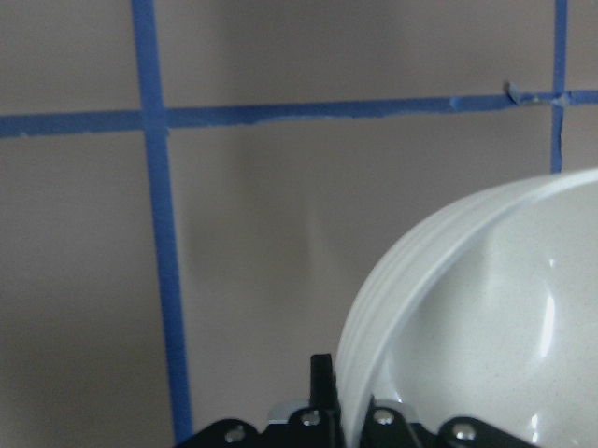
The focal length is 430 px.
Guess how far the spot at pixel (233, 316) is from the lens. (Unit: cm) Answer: Around 23.2 centimeters.
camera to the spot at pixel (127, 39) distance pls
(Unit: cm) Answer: Looks like 20.1 centimeters.
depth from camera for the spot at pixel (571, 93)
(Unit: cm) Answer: That's 28.2 centimeters.
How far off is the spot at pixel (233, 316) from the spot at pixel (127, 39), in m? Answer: Roughly 0.146 meters.
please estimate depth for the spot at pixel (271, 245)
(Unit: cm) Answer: Close to 23.4 centimeters.
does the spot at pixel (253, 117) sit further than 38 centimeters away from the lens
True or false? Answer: False.
